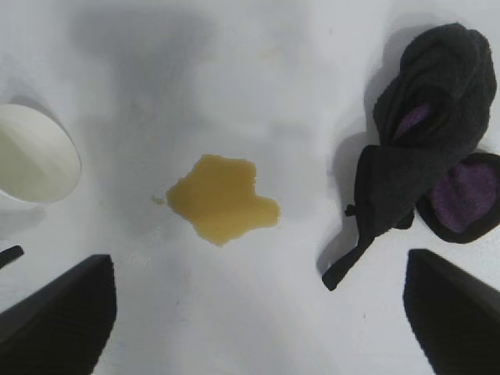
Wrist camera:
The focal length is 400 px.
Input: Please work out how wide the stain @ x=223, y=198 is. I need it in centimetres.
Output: 5.9cm
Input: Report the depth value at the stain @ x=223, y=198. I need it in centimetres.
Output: 27.0cm
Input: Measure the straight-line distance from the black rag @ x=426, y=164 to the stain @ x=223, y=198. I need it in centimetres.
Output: 13.0cm
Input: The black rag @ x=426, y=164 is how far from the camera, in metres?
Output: 0.196m
